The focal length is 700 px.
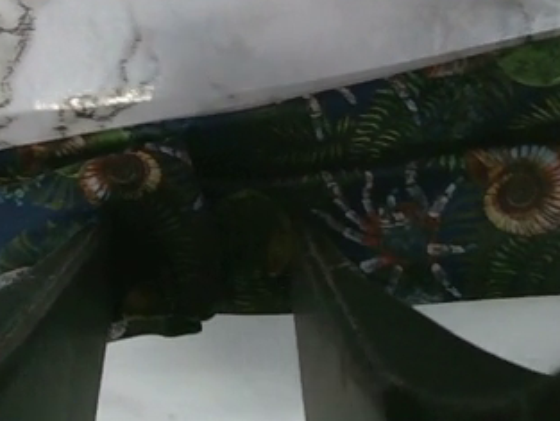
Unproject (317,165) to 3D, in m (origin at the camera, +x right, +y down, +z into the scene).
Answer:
(0.008, -0.010, 0.148)

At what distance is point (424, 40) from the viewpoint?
140mm

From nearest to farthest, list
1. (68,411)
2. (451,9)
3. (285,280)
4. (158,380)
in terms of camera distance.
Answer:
(68,411), (451,9), (285,280), (158,380)

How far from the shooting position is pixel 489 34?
0.139 m

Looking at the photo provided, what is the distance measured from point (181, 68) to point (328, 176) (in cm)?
3.8

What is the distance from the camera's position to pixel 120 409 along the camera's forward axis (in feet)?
0.634

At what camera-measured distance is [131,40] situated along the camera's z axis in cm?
14.3

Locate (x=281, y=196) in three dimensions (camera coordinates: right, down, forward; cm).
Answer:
(0.0, -0.3, 14.9)

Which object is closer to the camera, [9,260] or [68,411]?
[68,411]

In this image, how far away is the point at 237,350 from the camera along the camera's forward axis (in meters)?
0.181

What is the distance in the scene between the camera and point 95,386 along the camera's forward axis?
0.133m

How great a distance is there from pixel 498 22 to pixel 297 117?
1.71 inches

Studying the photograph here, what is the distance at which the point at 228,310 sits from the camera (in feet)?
0.536

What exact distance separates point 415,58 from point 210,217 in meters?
0.053

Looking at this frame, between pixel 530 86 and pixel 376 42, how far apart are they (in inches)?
1.23

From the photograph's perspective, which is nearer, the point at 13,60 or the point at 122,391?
the point at 13,60

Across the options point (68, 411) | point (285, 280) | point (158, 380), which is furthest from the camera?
point (158, 380)

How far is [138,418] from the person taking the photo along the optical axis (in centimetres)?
19.5

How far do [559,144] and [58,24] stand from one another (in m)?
0.105

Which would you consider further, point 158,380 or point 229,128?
point 158,380

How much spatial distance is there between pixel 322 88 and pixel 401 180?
0.025m

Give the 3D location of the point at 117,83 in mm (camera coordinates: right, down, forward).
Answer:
(-35, -28, 148)

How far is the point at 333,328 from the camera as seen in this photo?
0.095 m
